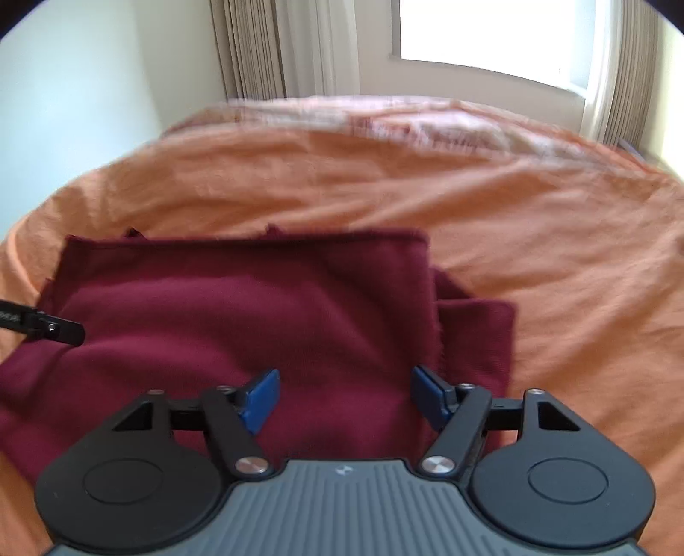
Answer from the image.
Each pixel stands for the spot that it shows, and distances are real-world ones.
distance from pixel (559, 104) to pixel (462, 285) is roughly 242.0 cm
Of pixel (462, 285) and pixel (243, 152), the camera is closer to pixel (462, 285).
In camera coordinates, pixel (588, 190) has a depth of 30.0 cm.
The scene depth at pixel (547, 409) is 7.6 cm.
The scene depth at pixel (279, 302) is 20.7 cm.
